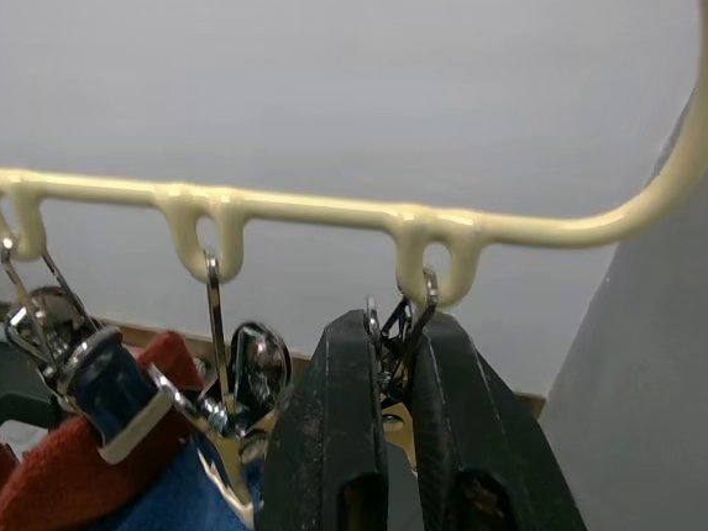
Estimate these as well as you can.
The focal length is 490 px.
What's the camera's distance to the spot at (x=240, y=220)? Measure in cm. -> 9.2cm
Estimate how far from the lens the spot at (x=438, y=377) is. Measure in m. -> 0.075m
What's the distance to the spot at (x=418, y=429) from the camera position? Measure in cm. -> 7.8cm
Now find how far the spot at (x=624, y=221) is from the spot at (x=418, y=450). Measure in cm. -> 5.1cm
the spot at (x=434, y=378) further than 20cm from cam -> No
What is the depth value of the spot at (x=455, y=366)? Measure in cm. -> 7.7cm
